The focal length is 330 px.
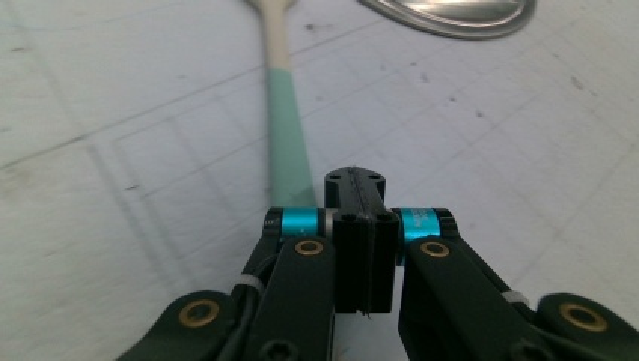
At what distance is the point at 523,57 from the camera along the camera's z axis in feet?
0.581

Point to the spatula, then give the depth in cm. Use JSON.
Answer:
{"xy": [284, 113], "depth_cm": 12.8}

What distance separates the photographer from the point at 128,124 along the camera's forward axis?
0.113 m

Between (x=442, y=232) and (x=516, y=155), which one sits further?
(x=516, y=155)

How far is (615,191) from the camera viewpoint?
142 millimetres

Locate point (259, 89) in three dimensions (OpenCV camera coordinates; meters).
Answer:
(-0.023, -0.036, 0.132)

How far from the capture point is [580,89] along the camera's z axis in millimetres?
173

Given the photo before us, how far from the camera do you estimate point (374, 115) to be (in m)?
0.137

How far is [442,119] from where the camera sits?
0.470 ft

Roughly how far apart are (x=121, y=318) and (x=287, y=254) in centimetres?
5.6

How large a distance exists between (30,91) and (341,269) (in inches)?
4.85

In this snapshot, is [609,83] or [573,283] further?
[609,83]

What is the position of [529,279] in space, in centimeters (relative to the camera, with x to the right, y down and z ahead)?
(7.5, 3.5, 11.5)

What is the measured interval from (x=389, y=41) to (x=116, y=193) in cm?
13.7

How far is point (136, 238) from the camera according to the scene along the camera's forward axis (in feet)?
0.316

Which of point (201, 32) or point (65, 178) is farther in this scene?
point (201, 32)

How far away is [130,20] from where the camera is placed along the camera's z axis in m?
0.136

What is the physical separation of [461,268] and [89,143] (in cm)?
11.6
